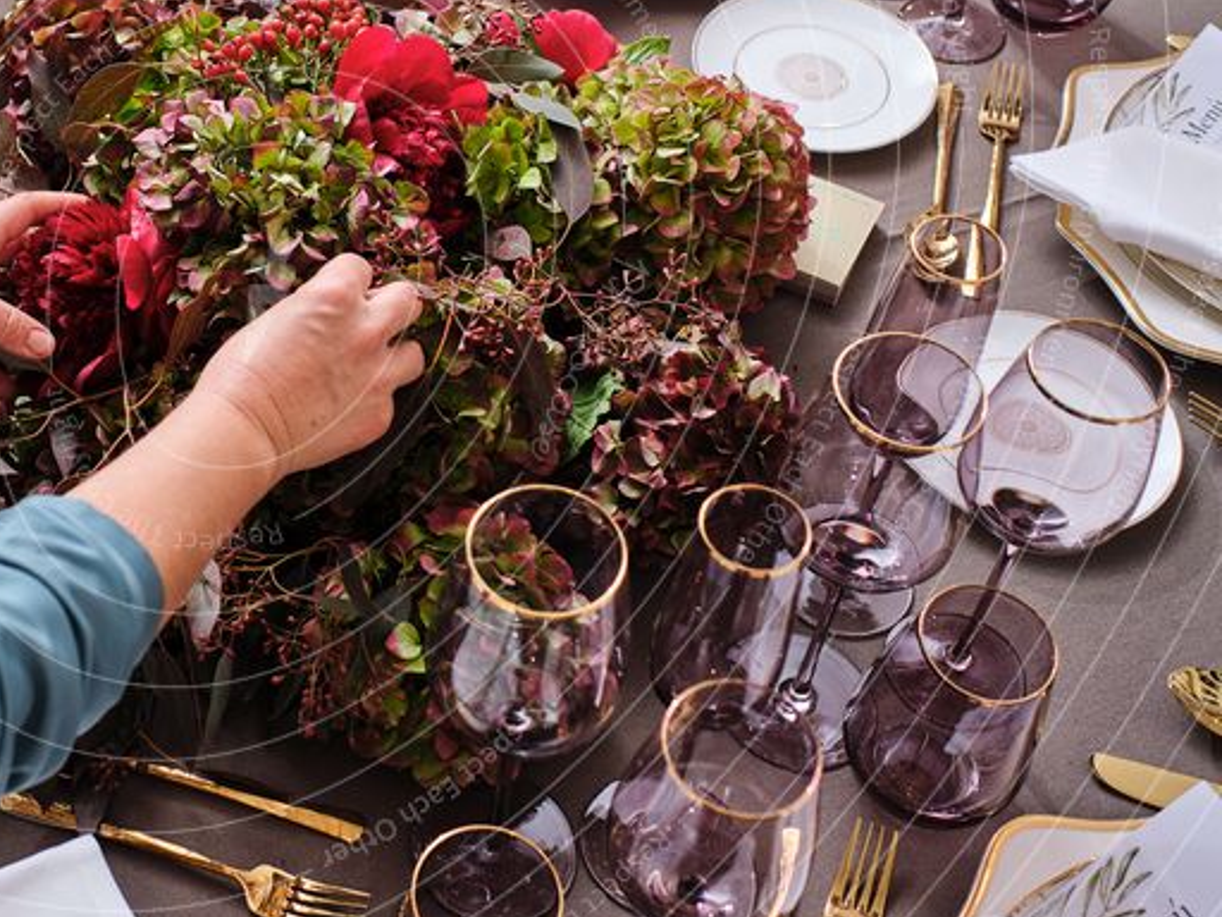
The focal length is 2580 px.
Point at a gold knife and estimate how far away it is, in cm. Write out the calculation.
Pixel: (256, 801)
Edges: (134, 765), (363, 834)
Apparent size = √((363 - 134)² + (834 - 765)²) = 239 px
Real size ≈ 11.8 cm
Distance from the camera = focal length × real size / apparent size = 2580 × 11.8 / 239 = 127.4 cm
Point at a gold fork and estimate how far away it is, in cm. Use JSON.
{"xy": [254, 884], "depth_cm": 124.6}
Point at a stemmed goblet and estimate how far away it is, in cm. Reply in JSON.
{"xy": [533, 662], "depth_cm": 118.3}
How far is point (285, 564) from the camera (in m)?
1.31
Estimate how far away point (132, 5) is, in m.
1.41
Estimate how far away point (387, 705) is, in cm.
124.9
